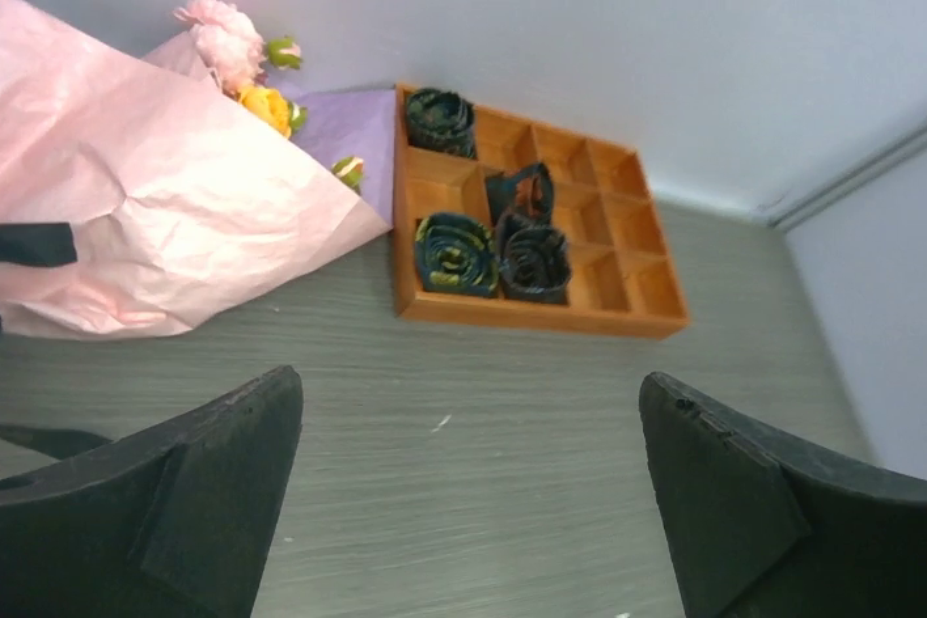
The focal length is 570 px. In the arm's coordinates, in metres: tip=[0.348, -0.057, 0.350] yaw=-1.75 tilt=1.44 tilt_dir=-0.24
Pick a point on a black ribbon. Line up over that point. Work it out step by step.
Black ribbon: pixel (21, 244)
Spot straight below the gripper: (270, 552)
Gap right in the image ≈ -0.187 m
Gap up in the image ≈ 0.145 m
Image right, in the arm's axes = (cos(yaw), sin(yaw)) = (cos(-1.75), sin(-1.75)) = (-0.178, -0.984)
Image up, in the arm's axes = (-sin(yaw), cos(yaw)) = (0.984, -0.178)
Move = gap right × image right + gap up × image up = -0.187 × (-0.178, -0.984) + 0.145 × (0.984, -0.178) = (0.176, 0.158) m
Target = tip + move = (0.348, -0.057) + (0.176, 0.158) = (0.524, 0.101) m
Length of the move = √(0.176² + 0.158²) = 0.237 m
Lined up before the move (within 0.02 m)? 0.237 ≥ 0.02, so no
